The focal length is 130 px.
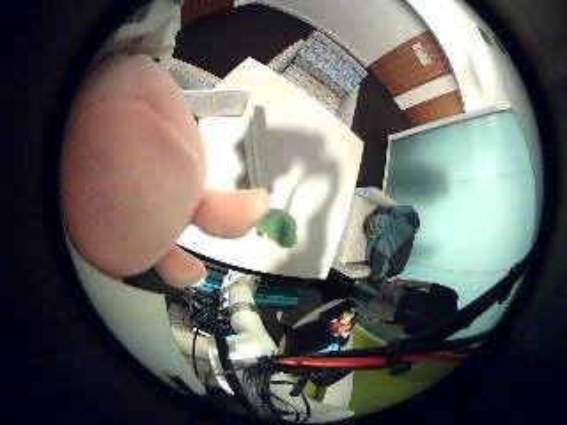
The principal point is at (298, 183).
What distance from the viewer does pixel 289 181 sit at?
0.517 metres

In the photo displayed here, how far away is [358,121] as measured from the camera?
2064mm

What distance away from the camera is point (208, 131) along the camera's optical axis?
374 mm

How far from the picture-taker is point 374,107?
245.1 centimetres

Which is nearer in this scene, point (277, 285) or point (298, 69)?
point (277, 285)

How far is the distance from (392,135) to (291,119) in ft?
9.198

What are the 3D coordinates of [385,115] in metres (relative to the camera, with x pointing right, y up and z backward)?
(2.036, 1.562, -2.645)

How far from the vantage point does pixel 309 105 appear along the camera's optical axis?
0.596m

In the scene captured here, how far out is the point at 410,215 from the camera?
1.101m

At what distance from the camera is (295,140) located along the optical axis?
1.780ft

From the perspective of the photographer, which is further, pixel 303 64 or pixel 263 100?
pixel 303 64

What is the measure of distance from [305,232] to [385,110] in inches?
141.90

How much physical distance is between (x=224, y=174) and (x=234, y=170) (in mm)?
37

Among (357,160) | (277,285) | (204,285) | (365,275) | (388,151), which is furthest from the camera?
(388,151)

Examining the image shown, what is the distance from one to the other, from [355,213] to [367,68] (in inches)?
154.57

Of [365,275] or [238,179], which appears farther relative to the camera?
[365,275]

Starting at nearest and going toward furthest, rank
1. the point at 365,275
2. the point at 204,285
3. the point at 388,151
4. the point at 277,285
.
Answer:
the point at 204,285 → the point at 277,285 → the point at 365,275 → the point at 388,151

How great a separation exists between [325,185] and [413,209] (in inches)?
50.71

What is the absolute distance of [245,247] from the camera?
1.360 feet

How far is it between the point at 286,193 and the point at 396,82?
4.380m

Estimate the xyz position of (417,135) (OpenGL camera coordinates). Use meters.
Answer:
(2.151, 0.842, -1.855)

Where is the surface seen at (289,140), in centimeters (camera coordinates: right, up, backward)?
(-4.3, 16.5, -53.0)

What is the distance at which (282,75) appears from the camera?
0.929 m
